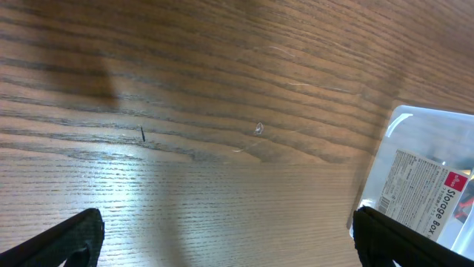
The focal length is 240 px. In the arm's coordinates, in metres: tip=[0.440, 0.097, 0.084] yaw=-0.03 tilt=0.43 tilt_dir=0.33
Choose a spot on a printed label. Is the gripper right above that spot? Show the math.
Printed label: at (424, 188)
Where the gripper would land: (186, 143)
Offset right in the picture ~ 0.191 m
Offset up in the picture ~ -0.046 m
Picture right, in the arm's axes = (cos(yaw), sin(yaw)) = (cos(-0.03), sin(-0.03)) = (1.000, -0.030)
Picture up, in the arm's axes = (-sin(yaw), cos(yaw)) = (0.030, 1.000)
Move = offset right * picture right + offset up * picture up = 0.191 * (1.000, -0.030) + (-0.046) * (0.030, 1.000) = (0.190, -0.052) m
Target = tip + move = (0.440, 0.097) + (0.190, -0.052) = (0.630, 0.045) m
Length of the move = sqrt(0.190**2 + (-0.052)**2) = 0.197 m
Lined up (within 0.02 m)? 0.197 >= 0.02, so no
